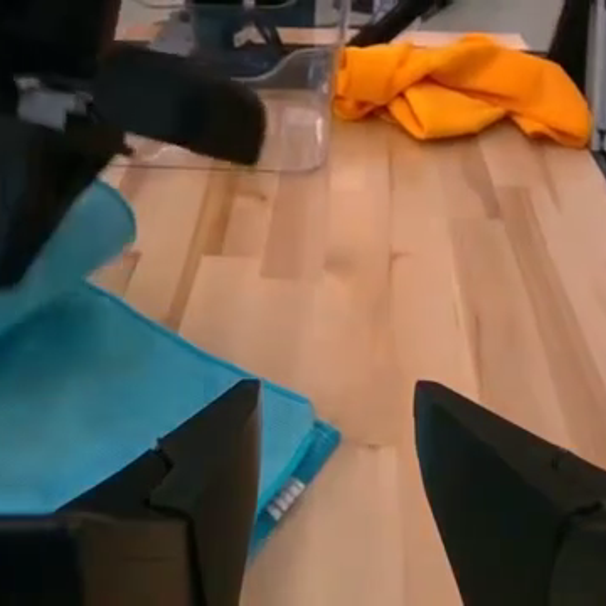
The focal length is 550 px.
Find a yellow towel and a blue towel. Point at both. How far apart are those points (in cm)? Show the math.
Yellow towel: at (446, 90), depth ≈ 49.7 cm
Blue towel: at (17, 388), depth ≈ 29.3 cm
Offset in the image plane ≈ 37.9 cm
Depth offset = 49.7 - 29.3 = 20.4 cm
Distance = sqrt(offset in the image plane^2 + depth offset^2) = sqrt(37.9^2 + 20.4^2) = 43.0 cm
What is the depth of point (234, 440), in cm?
7.9
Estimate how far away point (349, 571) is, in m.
0.235
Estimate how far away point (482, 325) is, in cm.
33.4
